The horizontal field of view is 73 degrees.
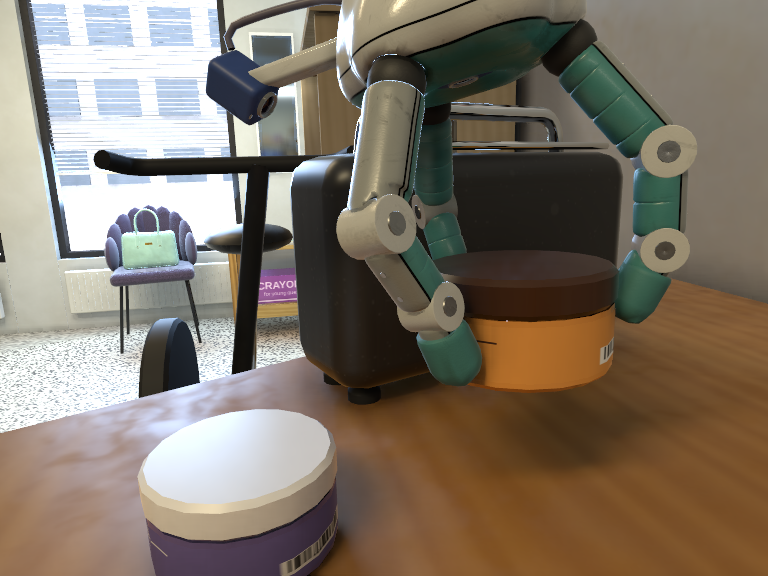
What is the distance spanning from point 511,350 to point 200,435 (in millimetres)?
131

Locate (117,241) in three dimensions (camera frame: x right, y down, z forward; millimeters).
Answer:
(-1565, -273, 3053)

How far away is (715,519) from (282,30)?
144.71 inches

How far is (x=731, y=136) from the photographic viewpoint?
58.6 cm

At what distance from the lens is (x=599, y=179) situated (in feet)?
1.273

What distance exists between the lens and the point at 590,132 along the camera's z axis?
84.8 centimetres

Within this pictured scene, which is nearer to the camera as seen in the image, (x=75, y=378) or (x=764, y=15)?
(x=764, y=15)

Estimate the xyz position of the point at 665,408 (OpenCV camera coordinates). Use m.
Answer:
(0.170, 0.073, 0.313)

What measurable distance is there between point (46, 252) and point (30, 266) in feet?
0.447

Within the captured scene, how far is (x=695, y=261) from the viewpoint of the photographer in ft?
2.132

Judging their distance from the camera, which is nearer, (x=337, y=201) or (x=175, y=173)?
(x=337, y=201)

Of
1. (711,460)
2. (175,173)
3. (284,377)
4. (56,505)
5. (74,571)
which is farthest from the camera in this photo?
(175,173)

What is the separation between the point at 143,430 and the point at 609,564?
9.92 inches

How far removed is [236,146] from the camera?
11.279 ft

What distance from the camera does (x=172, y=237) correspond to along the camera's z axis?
3020 millimetres

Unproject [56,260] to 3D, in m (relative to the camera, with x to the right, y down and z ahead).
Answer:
(-2.123, -0.178, 3.370)

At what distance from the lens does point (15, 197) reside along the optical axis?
10.662 ft

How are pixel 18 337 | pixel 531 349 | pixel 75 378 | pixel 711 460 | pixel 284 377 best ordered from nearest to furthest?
pixel 531 349 → pixel 711 460 → pixel 284 377 → pixel 75 378 → pixel 18 337

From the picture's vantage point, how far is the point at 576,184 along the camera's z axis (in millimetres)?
376

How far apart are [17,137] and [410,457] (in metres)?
3.825

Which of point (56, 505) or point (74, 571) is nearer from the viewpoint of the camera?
point (74, 571)

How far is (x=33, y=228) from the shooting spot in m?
3.305

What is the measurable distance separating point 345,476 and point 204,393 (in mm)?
147
